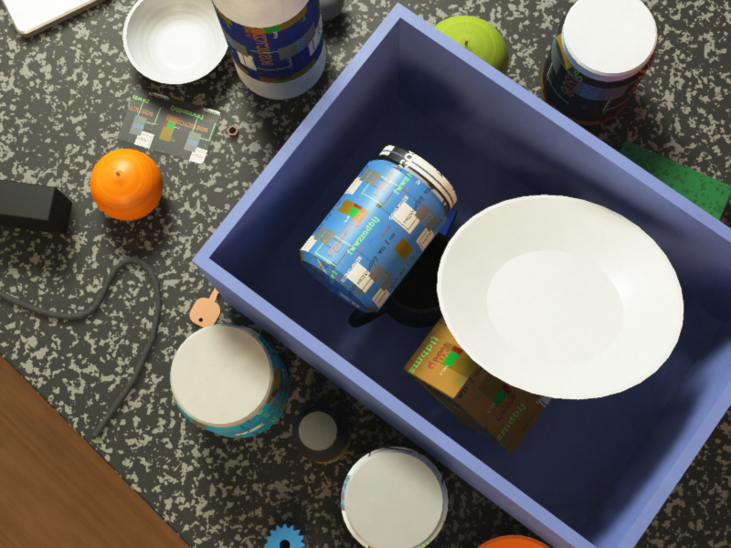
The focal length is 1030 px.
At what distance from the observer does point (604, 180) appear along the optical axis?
824mm

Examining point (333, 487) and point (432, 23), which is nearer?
point (333, 487)

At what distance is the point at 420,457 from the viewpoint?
79.7 cm

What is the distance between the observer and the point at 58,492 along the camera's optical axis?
1676mm

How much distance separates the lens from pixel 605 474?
0.899m

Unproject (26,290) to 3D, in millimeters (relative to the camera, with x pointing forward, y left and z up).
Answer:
(947, 311, -15)

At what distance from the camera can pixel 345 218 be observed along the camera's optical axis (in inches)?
31.26

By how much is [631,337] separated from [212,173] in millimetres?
419

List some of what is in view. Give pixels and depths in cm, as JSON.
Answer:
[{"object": "bowl", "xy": [174, 39], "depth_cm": 99.1}, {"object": "key", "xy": [206, 310], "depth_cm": 93.6}, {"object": "card", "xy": [169, 125], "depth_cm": 97.6}]

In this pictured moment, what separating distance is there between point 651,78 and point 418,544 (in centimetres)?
49.7

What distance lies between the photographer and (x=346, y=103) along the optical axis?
836 millimetres

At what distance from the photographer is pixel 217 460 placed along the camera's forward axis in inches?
35.89

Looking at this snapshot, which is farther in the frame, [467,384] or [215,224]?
[215,224]

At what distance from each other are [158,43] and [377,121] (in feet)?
0.739

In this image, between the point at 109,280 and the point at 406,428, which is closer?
the point at 406,428

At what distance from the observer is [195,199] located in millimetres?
962

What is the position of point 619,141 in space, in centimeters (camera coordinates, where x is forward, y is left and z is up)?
(96.5, -23.7, 12.4)

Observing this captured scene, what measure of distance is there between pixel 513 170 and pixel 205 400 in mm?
350
